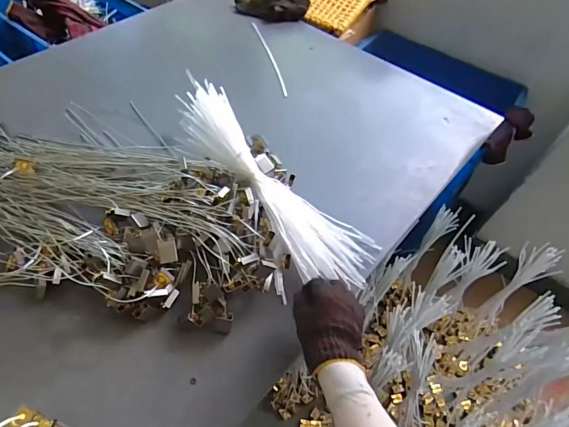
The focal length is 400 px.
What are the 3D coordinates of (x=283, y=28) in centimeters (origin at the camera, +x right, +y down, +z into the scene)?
(-1.1, -57.9, 128.8)

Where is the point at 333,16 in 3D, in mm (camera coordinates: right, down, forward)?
(153, -634, 1349)

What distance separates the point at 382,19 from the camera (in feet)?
5.150

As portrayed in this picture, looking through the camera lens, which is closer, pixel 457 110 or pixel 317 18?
pixel 457 110

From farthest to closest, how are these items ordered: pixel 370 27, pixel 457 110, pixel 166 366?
1. pixel 370 27
2. pixel 457 110
3. pixel 166 366

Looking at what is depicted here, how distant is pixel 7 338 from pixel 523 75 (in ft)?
5.459

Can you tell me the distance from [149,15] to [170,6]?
0.083 metres

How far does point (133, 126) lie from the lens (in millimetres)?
879

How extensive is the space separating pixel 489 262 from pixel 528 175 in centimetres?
44.8

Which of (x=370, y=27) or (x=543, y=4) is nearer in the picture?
(x=543, y=4)

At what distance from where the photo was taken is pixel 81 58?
114.9cm

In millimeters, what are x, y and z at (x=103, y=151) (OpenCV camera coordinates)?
(-378, -128, 799)

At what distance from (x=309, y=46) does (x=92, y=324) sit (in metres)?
1.007

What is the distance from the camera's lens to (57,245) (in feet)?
1.925

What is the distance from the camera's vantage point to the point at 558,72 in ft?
4.566

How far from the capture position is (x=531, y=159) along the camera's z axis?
148.2cm

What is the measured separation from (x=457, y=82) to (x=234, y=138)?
113.7 cm

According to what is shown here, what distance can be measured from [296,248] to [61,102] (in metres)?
0.798

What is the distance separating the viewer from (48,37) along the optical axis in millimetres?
1360

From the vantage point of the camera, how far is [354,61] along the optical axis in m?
1.189

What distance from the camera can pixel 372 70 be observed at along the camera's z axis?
1.159 m

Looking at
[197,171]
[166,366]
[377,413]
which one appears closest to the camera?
[377,413]

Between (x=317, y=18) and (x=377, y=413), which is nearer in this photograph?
(x=377, y=413)
